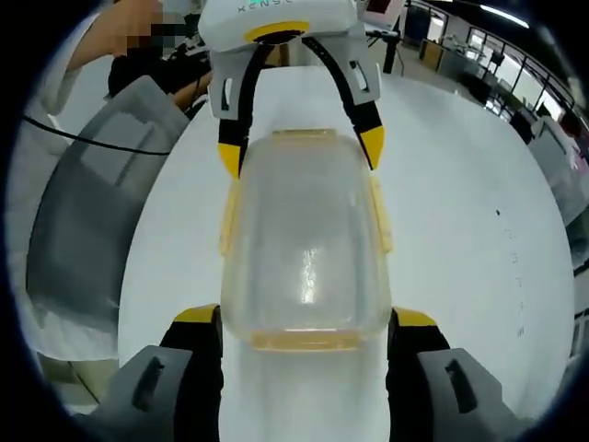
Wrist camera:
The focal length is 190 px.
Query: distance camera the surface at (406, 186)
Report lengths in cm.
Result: Depth: 22.9 centimeters.
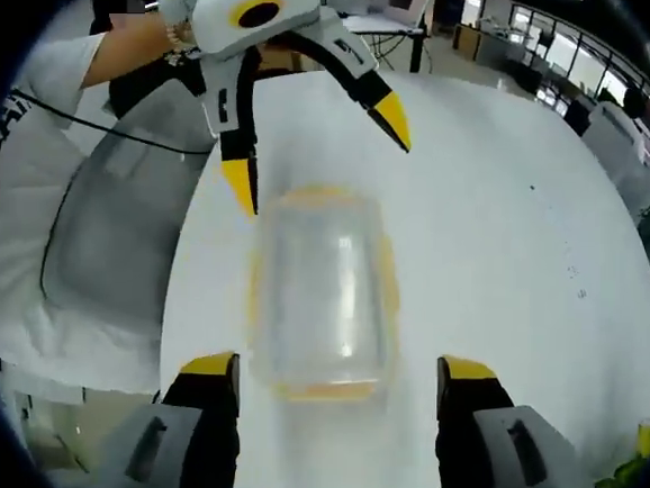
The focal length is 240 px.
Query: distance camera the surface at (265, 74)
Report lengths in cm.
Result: Depth: 92.4 centimeters.
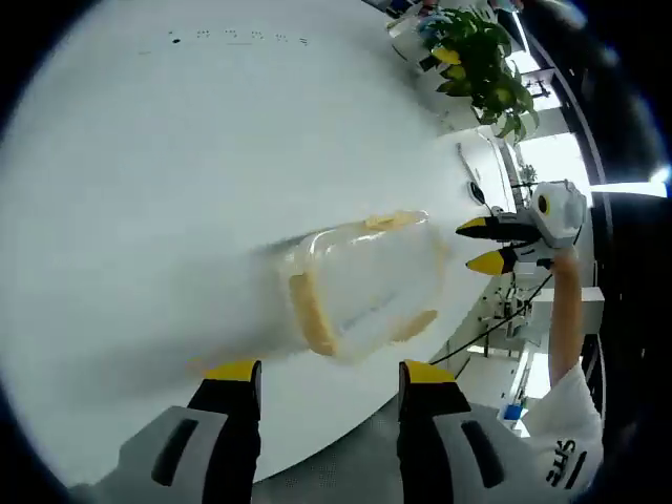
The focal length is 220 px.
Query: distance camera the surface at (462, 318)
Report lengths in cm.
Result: Depth: 43.3 centimeters.
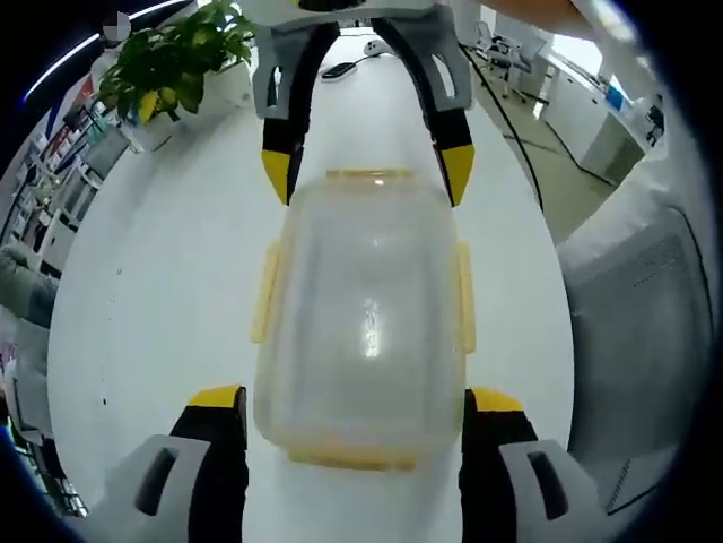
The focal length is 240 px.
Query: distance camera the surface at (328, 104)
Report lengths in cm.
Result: Depth: 33.3 centimeters.
